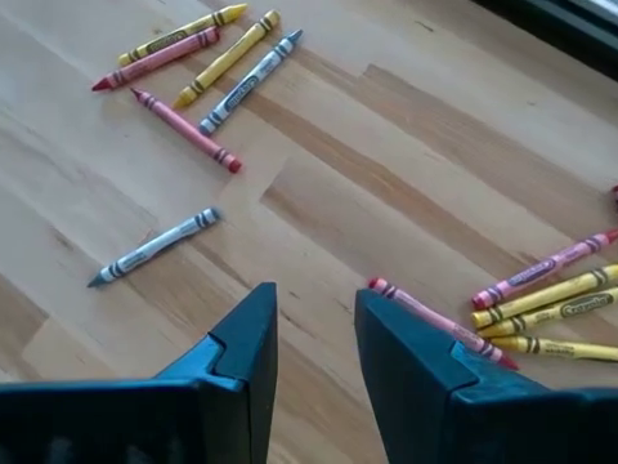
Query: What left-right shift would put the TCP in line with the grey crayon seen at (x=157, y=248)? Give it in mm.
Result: That's 89 millimeters left.
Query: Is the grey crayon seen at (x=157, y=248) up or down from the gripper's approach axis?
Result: It's down in the gripper's frame.
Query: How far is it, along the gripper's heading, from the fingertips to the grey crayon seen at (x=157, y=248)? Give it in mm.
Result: That'd be 138 millimeters.
